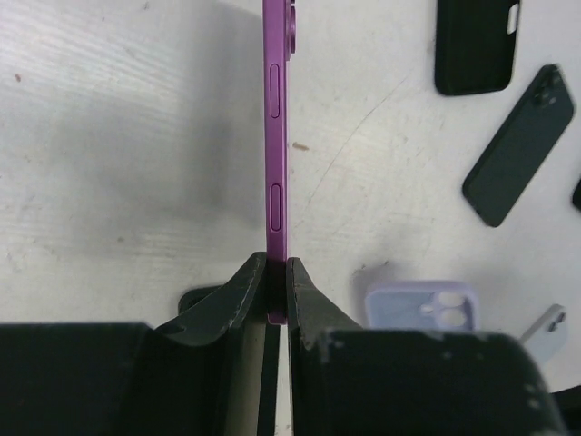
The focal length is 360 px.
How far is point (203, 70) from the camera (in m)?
0.198
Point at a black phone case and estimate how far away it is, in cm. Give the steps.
Pixel: (541, 115)
Edge pixels: (476, 211), (564, 82)
Size in pixels = √((564 - 476)² + (211 - 82)²) = 156 px
True size ≈ 14.6 cm
Distance = focal length · true size / size in pixels = 360 · 14.6 / 156 = 33.7 cm
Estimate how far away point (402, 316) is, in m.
0.275
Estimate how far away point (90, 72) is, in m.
0.176
